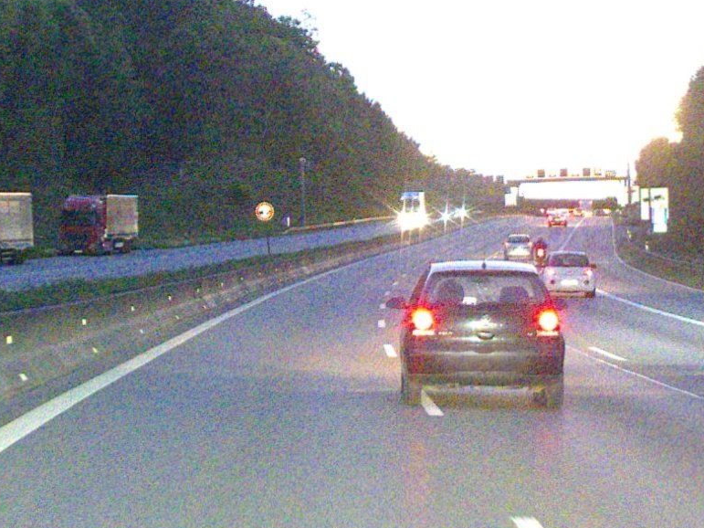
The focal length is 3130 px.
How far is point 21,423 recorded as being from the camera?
1047 inches

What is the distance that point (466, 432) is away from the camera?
87.0ft

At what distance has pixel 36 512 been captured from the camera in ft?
59.3

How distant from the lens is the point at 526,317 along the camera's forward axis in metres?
29.2

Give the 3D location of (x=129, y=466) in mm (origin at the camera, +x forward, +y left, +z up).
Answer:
(21988, 1567, -1417)

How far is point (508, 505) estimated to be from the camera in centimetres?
1914

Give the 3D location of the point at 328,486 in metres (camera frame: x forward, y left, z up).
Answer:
(20.39, 0.16, -1.44)

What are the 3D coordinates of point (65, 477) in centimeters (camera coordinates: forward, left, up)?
(2077, 190, -141)

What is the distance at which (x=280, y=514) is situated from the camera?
18.2 meters

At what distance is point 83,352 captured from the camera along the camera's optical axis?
38.5m

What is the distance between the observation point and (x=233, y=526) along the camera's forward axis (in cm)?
1743

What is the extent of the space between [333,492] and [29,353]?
43.3 feet

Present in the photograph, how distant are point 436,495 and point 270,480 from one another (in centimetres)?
160

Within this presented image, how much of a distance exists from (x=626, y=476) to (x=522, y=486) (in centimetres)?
142

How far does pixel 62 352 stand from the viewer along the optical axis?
36271mm

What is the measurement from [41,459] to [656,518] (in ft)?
18.7
